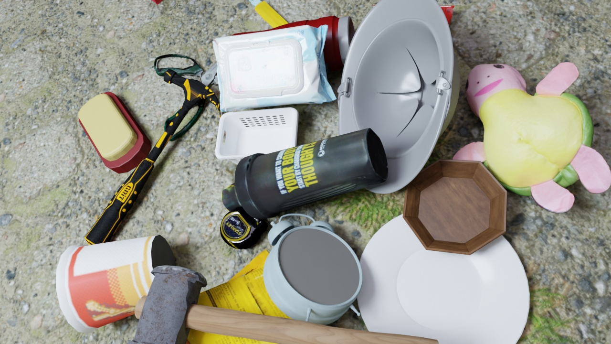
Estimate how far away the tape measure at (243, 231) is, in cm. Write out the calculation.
Edges: (222, 218), (259, 239)
Real size ≈ 6.2 cm
Size in the image = √((259 − 222)² + (239 − 218)²) = 43 px
Focal length ≈ 440 px
Depth = focal length × real size ÷ size in the image = 440 × 6.2 ÷ 43 = 63.4 cm
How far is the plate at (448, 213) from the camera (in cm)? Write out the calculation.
Edges: (403, 208), (506, 208)
Real size ≈ 13.4 cm
Size in the image = 506 − 403 = 103 px
Depth = focal length × real size ÷ size in the image = 440 × 13.4 ÷ 103 = 57.2 cm
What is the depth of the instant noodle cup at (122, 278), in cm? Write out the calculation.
Edges: (57, 264), (175, 264)
Real size ≈ 16.8 cm
Size in the image = 175 − 57 = 118 px
Depth = focal length × real size ÷ size in the image = 440 × 16.8 ÷ 118 = 62.6 cm
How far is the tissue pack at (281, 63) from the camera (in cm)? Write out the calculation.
Edges: (217, 75), (325, 63)
Real size ≈ 16.3 cm
Size in the image = √((325 − 217)² + (75 − 63)²) = 109 px
Depth = focal length × real size ÷ size in the image = 440 × 16.3 ÷ 109 = 65.8 cm
